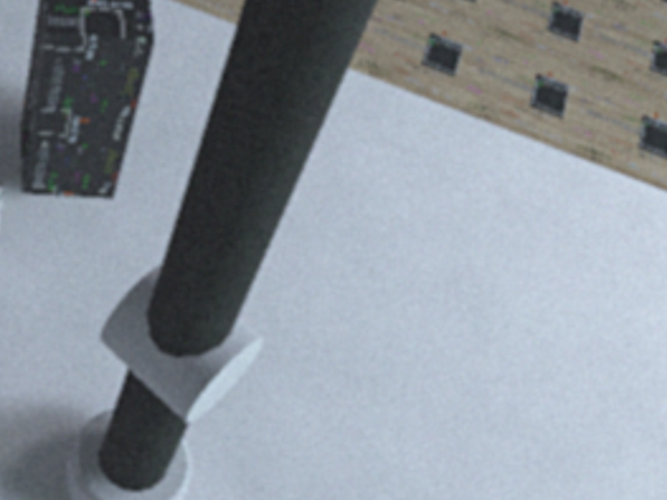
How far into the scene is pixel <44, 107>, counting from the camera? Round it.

Roughly 86 cm from the viewpoint.

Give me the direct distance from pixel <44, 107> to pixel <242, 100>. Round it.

About 40 cm apart.

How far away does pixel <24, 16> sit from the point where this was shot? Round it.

It's roughly 104 cm from the lens.

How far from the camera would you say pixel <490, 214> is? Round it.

The camera is 107 cm from pixel <490, 214>.

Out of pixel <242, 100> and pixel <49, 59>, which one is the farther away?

Looks like pixel <49, 59>.

